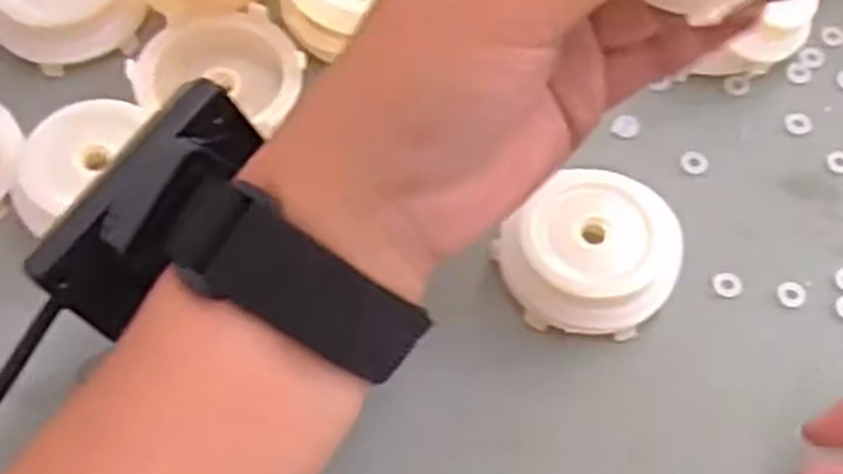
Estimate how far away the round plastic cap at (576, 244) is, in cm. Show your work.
Opposite edges: (492, 252), (684, 252)
Actual span ≈ 6.3 cm
Span in pixels = 684 − 492 = 192 px
Focal length ≈ 930 px
Depth = focal length × actual span ÷ span in pixels = 930 × 6.3 ÷ 192 = 30.5 cm
